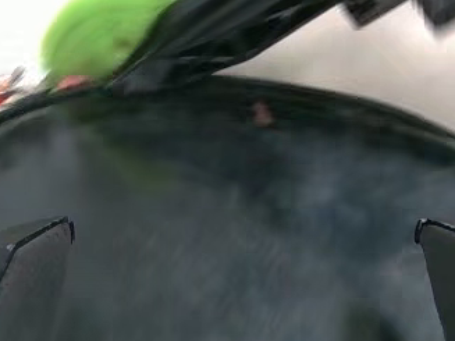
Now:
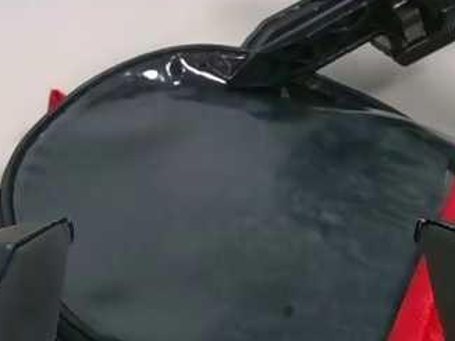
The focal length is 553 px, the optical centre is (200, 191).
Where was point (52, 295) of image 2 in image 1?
on the gripper
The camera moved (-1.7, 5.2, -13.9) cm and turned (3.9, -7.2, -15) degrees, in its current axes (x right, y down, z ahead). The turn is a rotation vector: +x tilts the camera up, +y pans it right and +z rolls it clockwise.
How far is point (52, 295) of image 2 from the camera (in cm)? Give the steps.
In image 1: it moves with the camera, so can't triangulate
Depth by eye ~ 9.2 cm
